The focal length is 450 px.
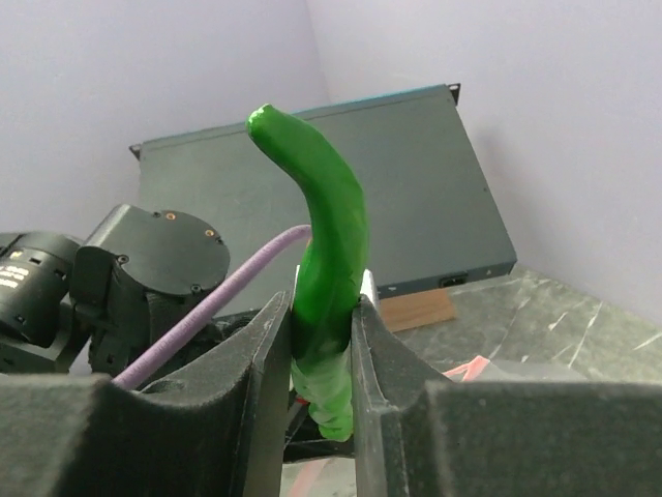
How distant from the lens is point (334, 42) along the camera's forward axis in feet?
2.817

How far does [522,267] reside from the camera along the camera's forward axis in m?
0.784

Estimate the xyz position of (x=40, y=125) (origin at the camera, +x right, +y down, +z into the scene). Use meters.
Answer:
(-0.416, -0.176, 0.644)

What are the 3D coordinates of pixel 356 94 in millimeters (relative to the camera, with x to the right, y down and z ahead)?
(51, -306, 890)

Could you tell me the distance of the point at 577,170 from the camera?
24.23 inches

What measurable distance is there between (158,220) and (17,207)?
0.569 m

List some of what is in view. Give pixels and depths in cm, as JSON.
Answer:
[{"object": "cucumber", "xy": [331, 229], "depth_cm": 10.6}]

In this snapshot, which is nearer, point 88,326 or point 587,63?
point 88,326

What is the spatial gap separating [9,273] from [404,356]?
255 mm

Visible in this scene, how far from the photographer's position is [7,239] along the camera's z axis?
0.912ft

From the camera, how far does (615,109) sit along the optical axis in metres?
0.536

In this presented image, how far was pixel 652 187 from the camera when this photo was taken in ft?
1.806

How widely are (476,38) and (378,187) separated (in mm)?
277

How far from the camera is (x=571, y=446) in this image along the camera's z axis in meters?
0.030

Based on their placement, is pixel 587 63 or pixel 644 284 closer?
pixel 587 63

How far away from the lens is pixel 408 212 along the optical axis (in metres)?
0.536

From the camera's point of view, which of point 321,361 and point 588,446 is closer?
point 588,446

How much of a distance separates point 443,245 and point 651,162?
284mm
